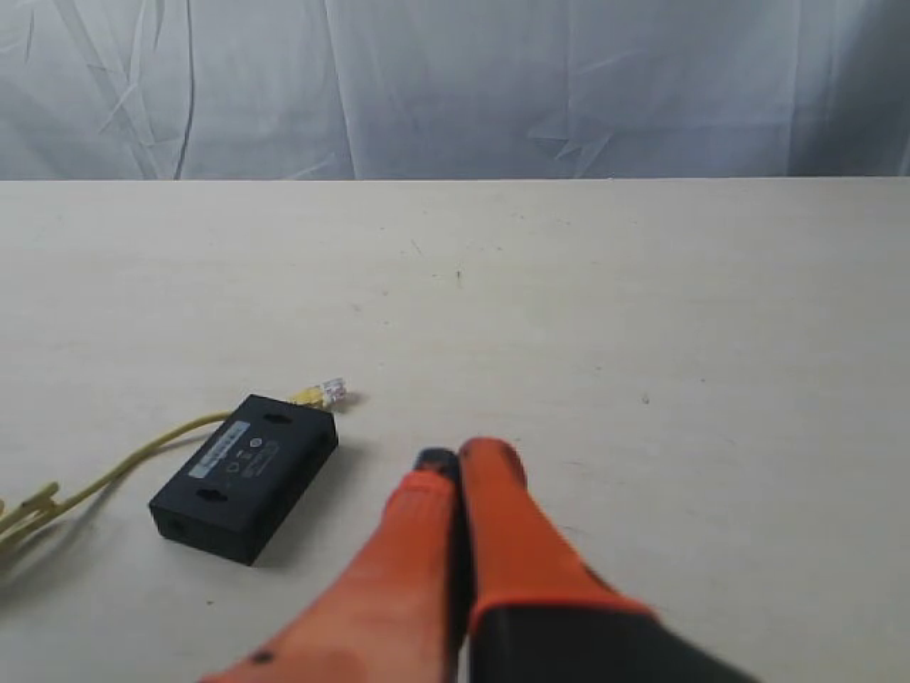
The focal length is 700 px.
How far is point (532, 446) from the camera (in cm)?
38.3
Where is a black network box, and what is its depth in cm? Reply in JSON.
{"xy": [249, 474], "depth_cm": 34.6}
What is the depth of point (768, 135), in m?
0.732
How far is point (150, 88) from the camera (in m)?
0.835
